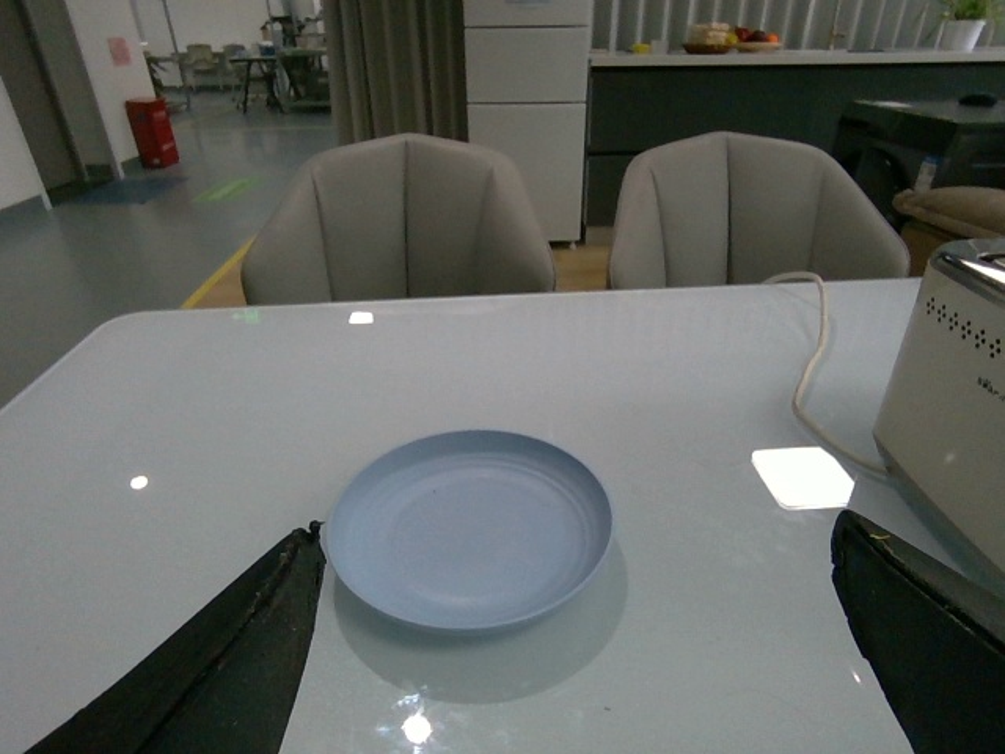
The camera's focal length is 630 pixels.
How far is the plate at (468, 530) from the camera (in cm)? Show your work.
Physical size ≈ 19.5 cm
Edge pixels: (327, 532), (611, 532)
Size in pixels = 611 − 327 = 284 px
Depth = focal length × physical size / size in pixels = 630 × 19.5 / 284 = 43.3 cm
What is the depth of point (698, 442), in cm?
54.9
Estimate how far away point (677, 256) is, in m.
1.00
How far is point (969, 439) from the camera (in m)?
0.41
